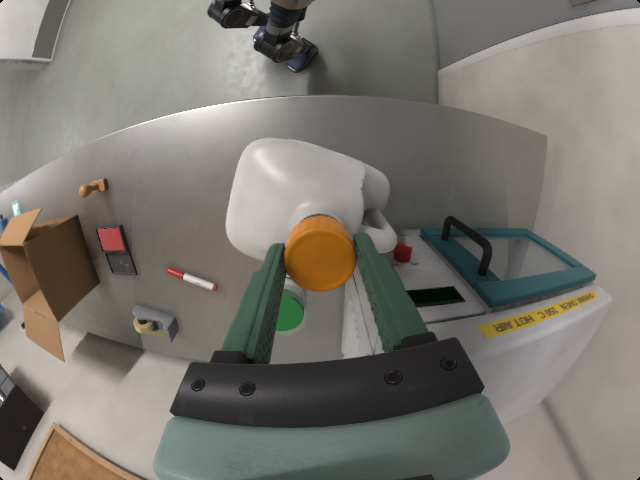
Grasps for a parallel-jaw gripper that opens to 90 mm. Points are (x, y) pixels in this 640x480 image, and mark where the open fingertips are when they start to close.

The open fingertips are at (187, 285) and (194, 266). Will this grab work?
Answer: Yes

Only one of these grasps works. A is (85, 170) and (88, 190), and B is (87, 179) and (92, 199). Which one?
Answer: B

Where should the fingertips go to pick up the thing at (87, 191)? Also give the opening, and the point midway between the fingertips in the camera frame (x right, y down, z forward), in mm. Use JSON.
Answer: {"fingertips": [[87, 179], [91, 199]], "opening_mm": 50, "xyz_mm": [-544, -120, 370]}

